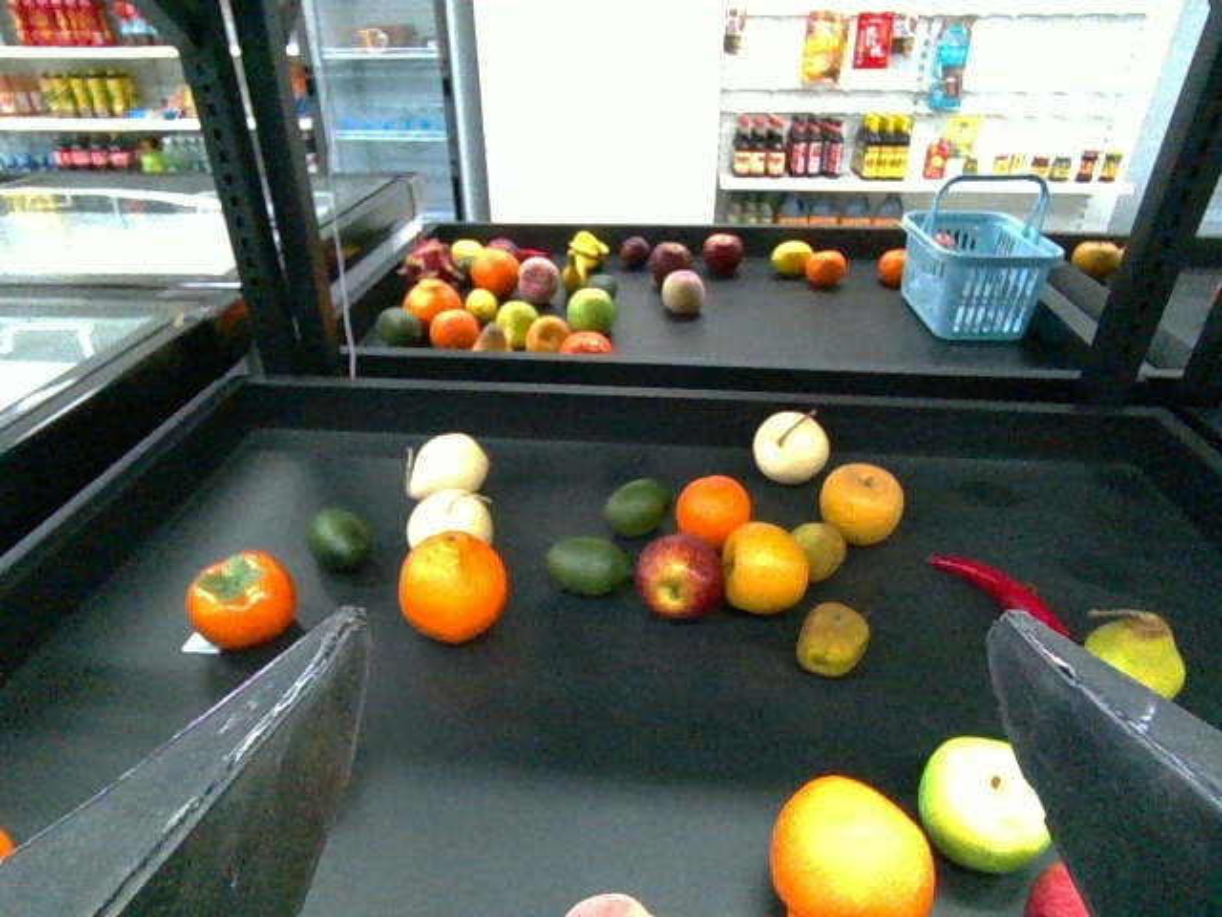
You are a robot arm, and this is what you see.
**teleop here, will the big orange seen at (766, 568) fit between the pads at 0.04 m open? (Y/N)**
N.

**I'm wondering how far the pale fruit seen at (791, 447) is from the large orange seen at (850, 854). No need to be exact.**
~0.52 m

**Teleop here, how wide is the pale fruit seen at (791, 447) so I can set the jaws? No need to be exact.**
Roughly 0.09 m.

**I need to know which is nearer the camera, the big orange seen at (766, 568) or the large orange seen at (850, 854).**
I'd say the large orange.

